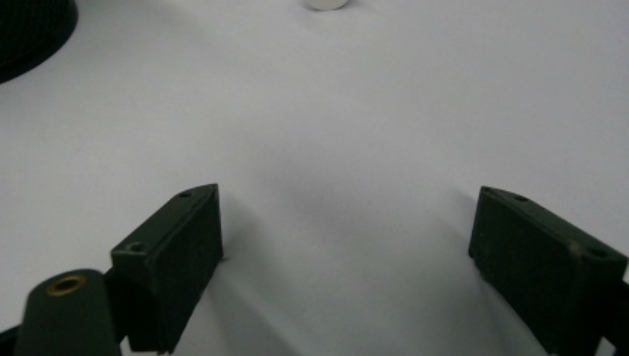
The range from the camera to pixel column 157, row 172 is 11.6 centimetres.
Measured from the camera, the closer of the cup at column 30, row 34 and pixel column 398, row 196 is pixel column 398, row 196.
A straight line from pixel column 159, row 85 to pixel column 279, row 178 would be 7.0 centimetres long.
